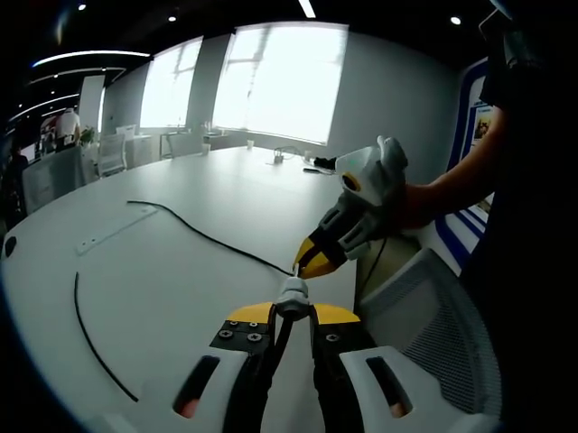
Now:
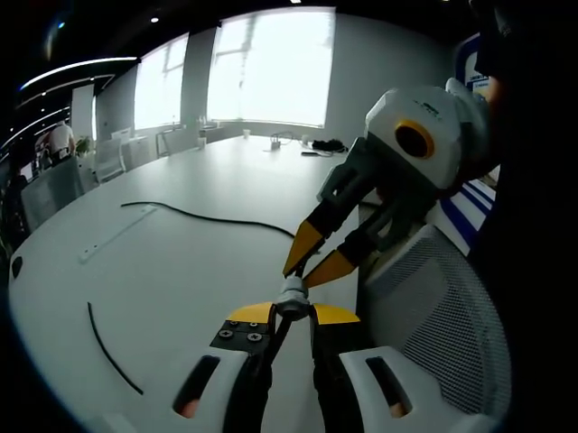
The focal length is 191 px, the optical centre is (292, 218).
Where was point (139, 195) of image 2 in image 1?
[140, 194]
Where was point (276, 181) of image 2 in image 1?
[277, 195]
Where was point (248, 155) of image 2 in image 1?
[251, 166]
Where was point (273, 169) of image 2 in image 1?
[274, 182]
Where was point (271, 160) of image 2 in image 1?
[273, 173]
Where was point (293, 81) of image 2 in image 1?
[300, 96]
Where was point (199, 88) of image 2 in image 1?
[207, 94]
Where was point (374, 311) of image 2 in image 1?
[366, 329]
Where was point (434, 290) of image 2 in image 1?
[427, 311]
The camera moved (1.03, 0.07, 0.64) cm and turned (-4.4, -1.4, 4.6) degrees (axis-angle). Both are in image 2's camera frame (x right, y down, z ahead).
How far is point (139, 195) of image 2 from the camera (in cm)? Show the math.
Same point in image 1: (140, 194)
Lens distortion: too large to triangulate
Estimated depth ≈ 53.9 cm
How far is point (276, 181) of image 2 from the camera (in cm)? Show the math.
Same point in image 1: (277, 195)
Lens distortion: small
Corrected for the turn = (277, 195) rotated by (4.4, 1.4, -4.6) degrees = (279, 181)
Shift in x = 279 − 276 = 3 px, too small to triangulate
Estimated depth ≈ 73.4 cm
